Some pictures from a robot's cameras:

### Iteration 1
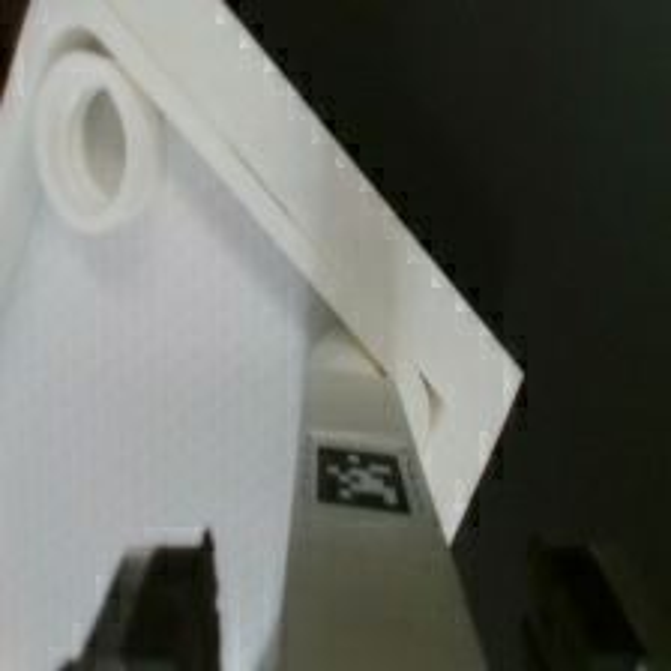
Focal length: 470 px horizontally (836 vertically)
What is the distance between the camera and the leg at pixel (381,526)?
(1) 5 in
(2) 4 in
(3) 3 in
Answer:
2

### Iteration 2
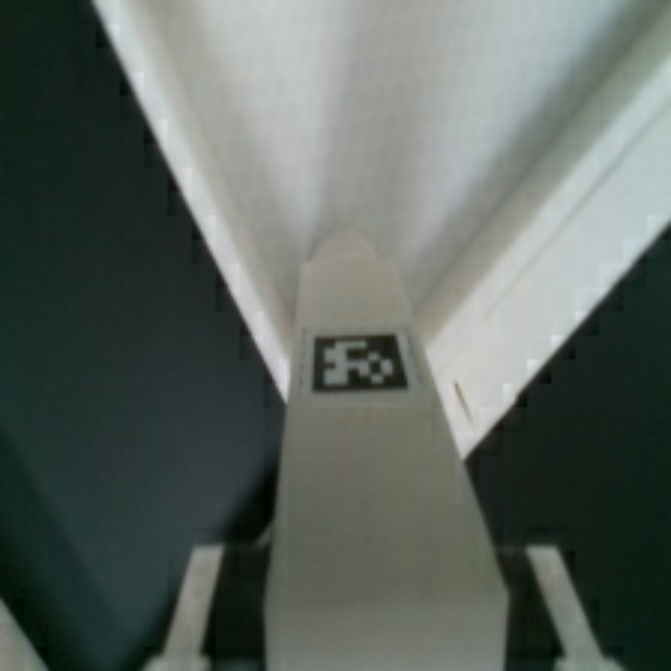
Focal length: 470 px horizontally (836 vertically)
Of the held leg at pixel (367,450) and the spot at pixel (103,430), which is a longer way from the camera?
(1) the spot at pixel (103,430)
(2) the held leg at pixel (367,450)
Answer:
1
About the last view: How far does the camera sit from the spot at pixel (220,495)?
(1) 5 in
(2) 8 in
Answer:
2
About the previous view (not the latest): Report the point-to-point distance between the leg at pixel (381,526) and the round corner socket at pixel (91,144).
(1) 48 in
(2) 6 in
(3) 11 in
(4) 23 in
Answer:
2
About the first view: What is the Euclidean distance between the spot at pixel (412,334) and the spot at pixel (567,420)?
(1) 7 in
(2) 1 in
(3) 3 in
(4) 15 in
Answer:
3
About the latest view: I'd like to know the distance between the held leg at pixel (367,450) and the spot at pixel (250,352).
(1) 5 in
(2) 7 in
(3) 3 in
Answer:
1
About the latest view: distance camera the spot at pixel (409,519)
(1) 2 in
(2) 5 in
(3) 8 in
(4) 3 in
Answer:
4
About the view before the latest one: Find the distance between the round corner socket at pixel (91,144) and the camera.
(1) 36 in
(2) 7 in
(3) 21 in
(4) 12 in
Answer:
2
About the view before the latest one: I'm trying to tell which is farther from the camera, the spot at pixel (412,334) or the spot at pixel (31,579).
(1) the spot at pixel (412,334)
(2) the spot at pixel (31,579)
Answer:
2
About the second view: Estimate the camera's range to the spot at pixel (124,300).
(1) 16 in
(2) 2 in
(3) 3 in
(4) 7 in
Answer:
4
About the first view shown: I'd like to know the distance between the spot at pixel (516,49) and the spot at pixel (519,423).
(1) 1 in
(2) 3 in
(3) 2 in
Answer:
2
